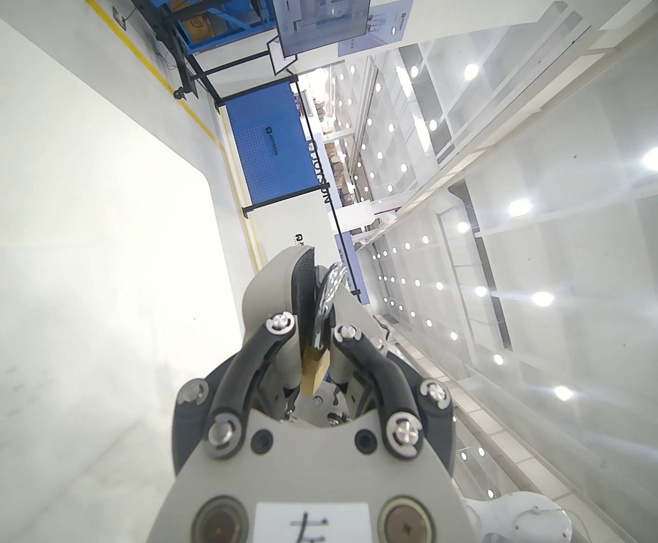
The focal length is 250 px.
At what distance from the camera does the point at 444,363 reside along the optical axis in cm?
645.3

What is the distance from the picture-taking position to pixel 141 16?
5.855 feet

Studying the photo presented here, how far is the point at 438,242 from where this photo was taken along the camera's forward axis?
18.874ft

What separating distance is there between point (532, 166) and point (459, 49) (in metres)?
2.32

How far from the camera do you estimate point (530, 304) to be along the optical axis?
13.058 ft

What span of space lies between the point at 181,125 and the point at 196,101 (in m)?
0.71

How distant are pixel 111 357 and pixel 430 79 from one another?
625.3 cm

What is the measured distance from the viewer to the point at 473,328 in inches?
211.10

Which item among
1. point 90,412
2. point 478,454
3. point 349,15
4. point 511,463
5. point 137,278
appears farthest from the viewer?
point 478,454

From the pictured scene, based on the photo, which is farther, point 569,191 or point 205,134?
point 569,191

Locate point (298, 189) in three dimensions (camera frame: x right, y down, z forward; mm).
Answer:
(-277, -1074, 3223)

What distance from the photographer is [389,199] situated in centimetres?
612.6

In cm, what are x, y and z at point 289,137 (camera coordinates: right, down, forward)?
(-39.2, -175.9, 318.6)

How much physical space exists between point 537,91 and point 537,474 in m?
6.22

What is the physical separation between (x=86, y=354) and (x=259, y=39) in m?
3.65

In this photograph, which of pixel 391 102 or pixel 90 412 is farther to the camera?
pixel 391 102

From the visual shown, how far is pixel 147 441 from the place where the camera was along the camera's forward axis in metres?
0.28

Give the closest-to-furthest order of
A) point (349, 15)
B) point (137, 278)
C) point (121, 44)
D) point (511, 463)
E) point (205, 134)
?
point (137, 278), point (121, 44), point (349, 15), point (205, 134), point (511, 463)

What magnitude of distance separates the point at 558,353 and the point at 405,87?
5747 millimetres

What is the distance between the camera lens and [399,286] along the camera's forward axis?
7186 mm

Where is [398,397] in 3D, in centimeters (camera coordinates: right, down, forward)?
(2.3, 3.6, 7.0)

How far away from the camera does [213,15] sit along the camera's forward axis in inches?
89.98
